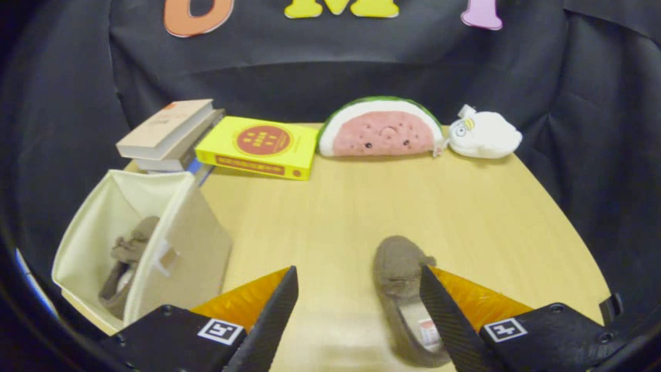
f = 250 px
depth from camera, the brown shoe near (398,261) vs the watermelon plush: closer
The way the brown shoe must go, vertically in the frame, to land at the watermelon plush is up.
